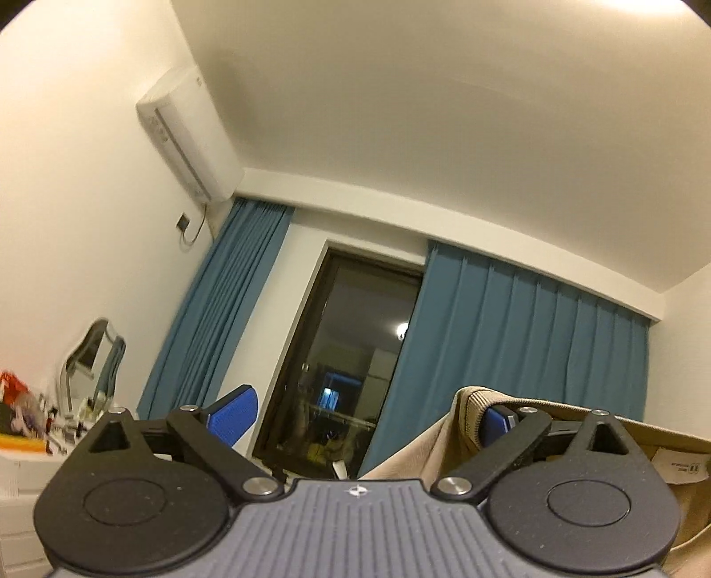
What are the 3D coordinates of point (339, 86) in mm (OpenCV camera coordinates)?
(-93, -1050, 1310)

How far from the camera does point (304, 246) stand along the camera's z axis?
2.202m

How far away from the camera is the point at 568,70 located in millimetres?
829

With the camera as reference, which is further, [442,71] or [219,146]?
[219,146]

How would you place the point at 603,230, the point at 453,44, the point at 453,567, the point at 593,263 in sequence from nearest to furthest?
the point at 453,567
the point at 453,44
the point at 603,230
the point at 593,263

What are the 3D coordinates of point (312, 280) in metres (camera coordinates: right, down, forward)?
(-0.305, -0.169, 2.134)

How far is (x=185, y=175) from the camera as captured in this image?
61.08 inches

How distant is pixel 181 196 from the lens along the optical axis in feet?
5.367

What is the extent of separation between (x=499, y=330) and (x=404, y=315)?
61.8 centimetres

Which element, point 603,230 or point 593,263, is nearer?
point 603,230

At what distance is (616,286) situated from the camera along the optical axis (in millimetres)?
1723

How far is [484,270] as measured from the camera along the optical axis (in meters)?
1.953

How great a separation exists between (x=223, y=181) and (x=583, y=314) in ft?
7.834

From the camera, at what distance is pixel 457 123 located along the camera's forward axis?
132.4 cm

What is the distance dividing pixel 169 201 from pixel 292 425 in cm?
152.5

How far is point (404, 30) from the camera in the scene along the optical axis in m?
0.945

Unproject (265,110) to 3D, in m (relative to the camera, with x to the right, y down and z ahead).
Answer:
(-0.521, -1.102, 1.554)

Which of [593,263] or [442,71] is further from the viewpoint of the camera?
[593,263]

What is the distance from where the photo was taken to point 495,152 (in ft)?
4.575

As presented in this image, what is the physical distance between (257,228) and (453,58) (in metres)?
1.645

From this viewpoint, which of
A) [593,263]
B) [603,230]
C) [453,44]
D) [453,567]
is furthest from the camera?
[593,263]

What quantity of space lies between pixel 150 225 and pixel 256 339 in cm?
95.2

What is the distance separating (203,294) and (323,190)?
40.28 inches
